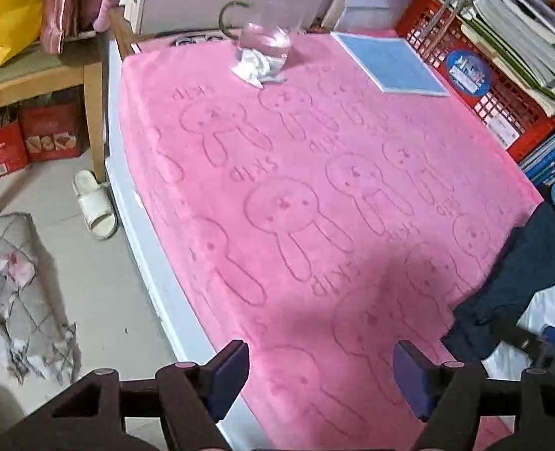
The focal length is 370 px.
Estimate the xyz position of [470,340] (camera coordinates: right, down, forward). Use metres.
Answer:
(0.154, 0.091, 0.265)

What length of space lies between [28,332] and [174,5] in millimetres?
592

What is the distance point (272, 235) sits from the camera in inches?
10.70

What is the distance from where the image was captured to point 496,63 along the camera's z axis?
1.484 ft

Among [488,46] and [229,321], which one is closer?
[229,321]

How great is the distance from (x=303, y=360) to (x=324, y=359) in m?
0.014

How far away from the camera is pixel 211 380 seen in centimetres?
9.9

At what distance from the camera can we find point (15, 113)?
26.30 inches

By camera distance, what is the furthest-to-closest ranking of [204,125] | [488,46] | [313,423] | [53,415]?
[488,46] > [204,125] > [313,423] > [53,415]

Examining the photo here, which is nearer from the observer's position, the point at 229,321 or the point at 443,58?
the point at 229,321

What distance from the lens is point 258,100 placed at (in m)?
0.344

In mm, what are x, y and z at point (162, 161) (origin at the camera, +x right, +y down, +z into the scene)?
(-91, -51, 286)

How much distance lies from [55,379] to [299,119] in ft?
2.004

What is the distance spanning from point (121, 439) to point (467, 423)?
69 mm

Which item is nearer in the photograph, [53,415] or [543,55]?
[53,415]

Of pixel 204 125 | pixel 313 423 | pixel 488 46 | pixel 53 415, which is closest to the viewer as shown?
pixel 53 415

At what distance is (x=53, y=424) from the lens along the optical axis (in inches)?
2.38

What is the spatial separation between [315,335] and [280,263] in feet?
0.183

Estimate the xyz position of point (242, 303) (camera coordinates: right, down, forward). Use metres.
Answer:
(-0.023, 0.050, 0.238)

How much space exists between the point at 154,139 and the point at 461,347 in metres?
0.300

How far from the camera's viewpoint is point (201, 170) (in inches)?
11.16

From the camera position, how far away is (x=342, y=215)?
297mm

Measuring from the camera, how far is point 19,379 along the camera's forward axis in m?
0.543
